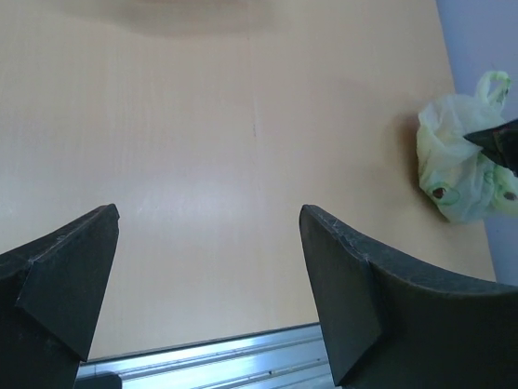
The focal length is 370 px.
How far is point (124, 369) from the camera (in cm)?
34.5
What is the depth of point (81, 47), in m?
0.393
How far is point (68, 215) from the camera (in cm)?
35.0
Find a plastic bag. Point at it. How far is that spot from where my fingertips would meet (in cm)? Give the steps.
Where the fingertips would meet: pixel (208, 210), depth ≈ 14.9 cm
Plastic bag: pixel (469, 188), depth ≈ 61.6 cm
Forward = object depth - fingertip depth = 61.6 - 14.9 = 46.7 cm
Right of the fingertips ≈ 42.7 cm
Down from the fingertips ≈ 1.4 cm
Total distance = √(forward² + right² + down²) = √(46.7² + 42.7² + 1.4²) = 63.3 cm
